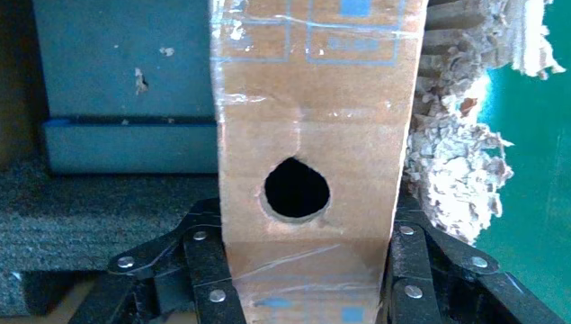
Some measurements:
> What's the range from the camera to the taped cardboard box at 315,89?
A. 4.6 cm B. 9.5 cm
B
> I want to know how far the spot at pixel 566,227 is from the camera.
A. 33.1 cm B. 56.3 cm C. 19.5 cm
A
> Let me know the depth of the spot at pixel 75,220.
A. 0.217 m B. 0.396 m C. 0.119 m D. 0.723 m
A
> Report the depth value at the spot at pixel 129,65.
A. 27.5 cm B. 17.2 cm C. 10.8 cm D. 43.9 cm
A
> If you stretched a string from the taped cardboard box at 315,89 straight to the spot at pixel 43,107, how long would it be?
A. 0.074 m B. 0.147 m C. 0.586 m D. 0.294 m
D
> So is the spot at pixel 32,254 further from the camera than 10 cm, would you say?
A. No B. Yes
B
